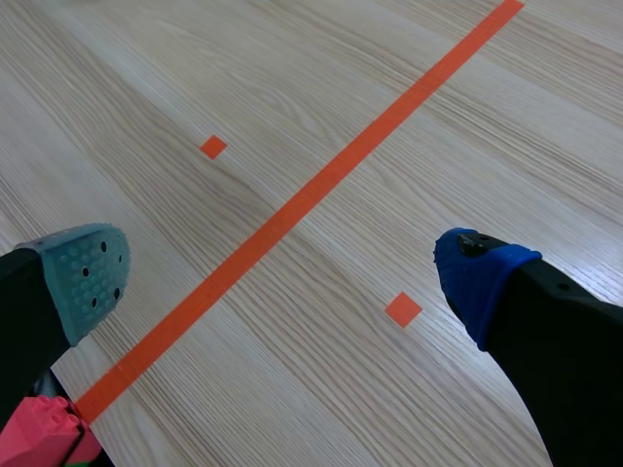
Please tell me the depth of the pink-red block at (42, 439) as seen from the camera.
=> Approximately 23.5cm.
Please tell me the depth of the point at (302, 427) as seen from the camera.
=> Approximately 25.4cm.
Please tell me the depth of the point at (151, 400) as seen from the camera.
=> Approximately 26.7cm.
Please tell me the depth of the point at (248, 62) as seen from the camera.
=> Approximately 39.0cm.
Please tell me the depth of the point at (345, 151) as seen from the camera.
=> Approximately 33.8cm.
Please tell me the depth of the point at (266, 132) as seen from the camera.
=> Approximately 35.3cm.
